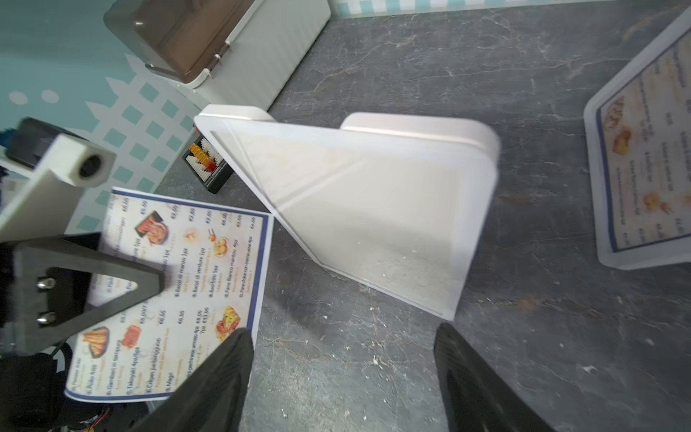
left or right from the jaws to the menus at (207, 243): left
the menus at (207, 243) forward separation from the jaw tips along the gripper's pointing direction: 10 centimeters
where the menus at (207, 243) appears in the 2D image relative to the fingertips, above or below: above
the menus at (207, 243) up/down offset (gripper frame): down by 2 centimeters
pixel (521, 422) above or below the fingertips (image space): below
